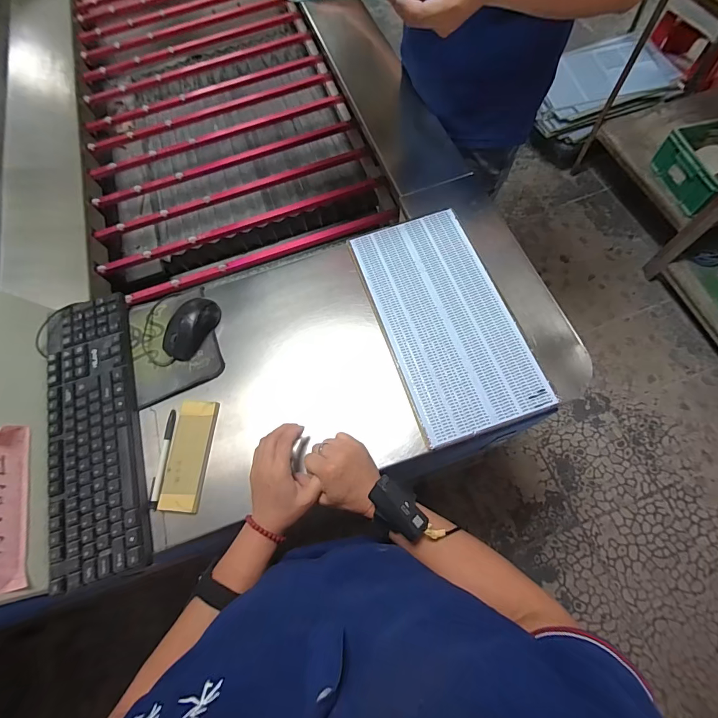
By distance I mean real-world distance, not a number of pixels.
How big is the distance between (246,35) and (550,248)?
4.828ft

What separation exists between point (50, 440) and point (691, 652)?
5.722 ft

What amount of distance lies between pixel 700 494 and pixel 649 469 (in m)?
0.167

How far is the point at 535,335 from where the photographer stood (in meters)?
0.576

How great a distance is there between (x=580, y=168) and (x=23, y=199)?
219.0 centimetres

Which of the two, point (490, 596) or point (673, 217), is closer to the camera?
point (490, 596)

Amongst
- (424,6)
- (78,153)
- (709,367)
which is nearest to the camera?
(424,6)

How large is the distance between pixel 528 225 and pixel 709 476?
121.0cm

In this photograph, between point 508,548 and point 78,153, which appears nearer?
point 78,153

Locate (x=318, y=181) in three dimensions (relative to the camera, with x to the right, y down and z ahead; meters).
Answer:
(-0.112, -0.491, 1.052)

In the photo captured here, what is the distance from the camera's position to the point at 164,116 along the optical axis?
1.218 metres

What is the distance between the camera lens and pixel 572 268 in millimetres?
1686

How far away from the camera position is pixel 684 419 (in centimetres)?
139.0

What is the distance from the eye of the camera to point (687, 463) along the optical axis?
1.336m

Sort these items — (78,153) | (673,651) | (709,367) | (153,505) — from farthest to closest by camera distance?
1. (709,367)
2. (673,651)
3. (78,153)
4. (153,505)

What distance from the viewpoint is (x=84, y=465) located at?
0.538m

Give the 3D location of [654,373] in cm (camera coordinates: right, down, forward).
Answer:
(113.2, 5.6, 145.9)

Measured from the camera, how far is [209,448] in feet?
1.803

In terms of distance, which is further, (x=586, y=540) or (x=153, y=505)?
(x=586, y=540)

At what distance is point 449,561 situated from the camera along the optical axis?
42.3cm

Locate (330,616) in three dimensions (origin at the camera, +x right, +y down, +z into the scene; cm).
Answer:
(-2.0, 18.1, 26.8)

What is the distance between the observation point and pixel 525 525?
4.289 feet

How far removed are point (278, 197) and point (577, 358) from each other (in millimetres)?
876
